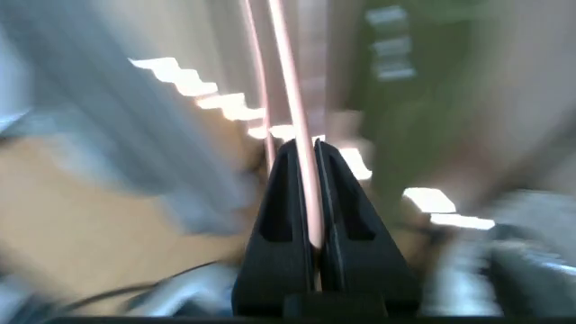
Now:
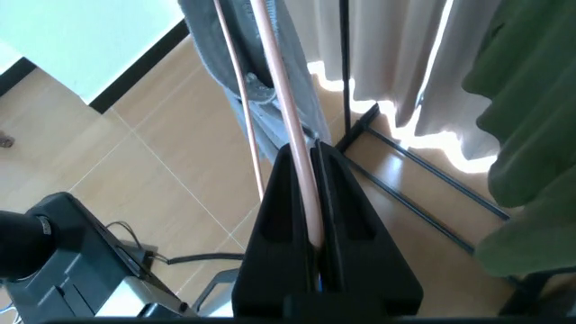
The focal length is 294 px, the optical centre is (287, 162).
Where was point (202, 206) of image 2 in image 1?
[111, 240]
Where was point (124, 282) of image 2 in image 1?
out of view
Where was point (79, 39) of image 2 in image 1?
out of view
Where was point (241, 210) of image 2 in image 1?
[154, 238]
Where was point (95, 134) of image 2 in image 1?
out of view
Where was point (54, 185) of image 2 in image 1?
out of view
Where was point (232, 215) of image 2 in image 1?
[145, 245]
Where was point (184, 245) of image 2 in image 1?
[90, 284]
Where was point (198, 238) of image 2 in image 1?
[106, 274]
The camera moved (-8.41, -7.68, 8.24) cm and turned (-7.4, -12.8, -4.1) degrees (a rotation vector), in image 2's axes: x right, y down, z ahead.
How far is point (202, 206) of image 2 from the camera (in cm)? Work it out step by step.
Same point in image 1: (111, 240)
Lens distortion: small
Corrected for the turn = (111, 240) rotated by (7.4, 12.8, 4.1) degrees = (190, 186)
Disparity in y = 186 - 206 = -20 px
Pixels from centre = 186 - 162 = 24 px
Depth = (focal length · move down - pixels from centre · move ahead) / disparity = (294 · (-7.68) - 24 · 8.24) / (-20) = (-2257.92 - 197.76) / (-20) = -2455.68 / (-20) = 122.8 cm
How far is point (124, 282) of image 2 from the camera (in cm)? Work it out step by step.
Same point in image 1: out of view, so can't triangulate
Depth by eye ≈ 37.2 cm
